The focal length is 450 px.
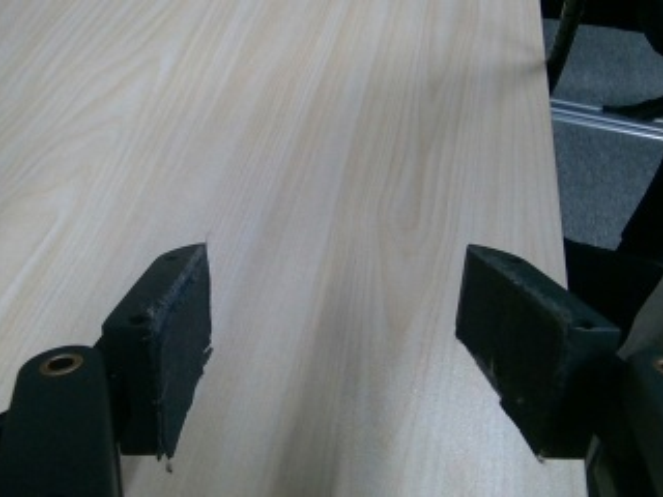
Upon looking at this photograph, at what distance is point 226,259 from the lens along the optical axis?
19.4cm

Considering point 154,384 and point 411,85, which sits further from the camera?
point 411,85

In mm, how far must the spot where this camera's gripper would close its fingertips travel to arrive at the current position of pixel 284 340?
70

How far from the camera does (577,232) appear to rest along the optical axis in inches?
43.00

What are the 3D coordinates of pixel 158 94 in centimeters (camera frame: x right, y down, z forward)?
(-9.9, -8.9, 25.1)

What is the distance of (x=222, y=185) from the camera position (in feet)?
0.711

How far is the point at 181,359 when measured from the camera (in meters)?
0.079

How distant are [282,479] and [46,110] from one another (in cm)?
22.7

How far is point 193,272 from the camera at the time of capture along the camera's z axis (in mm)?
88

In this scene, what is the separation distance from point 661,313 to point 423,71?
21.9 centimetres

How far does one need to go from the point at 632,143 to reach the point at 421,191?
4.358ft

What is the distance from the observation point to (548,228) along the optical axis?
21.8 cm

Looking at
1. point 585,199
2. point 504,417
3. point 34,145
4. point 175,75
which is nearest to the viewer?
point 504,417

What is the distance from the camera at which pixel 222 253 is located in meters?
0.195

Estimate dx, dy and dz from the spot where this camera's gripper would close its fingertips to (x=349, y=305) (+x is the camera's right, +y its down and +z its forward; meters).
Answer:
(0.006, 0.016, 0.073)

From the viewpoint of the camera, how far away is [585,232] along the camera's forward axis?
1.094m

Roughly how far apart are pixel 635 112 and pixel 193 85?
4.748 feet

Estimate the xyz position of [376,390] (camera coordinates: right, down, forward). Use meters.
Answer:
(0.016, 0.053, 0.168)

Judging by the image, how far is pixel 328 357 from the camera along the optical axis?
0.569ft

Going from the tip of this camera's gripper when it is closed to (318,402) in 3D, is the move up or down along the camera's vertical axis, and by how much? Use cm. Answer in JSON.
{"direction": "down", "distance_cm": 4.9}

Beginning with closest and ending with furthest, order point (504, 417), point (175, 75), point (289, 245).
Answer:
point (504, 417) → point (289, 245) → point (175, 75)

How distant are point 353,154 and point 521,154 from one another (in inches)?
3.50

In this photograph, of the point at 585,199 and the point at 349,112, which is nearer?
the point at 349,112

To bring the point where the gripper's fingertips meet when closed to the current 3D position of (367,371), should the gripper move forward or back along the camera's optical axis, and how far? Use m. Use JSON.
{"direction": "forward", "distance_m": 0.058}

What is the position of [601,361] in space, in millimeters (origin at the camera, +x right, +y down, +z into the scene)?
(41, 17, 71)

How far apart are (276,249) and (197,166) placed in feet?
0.211
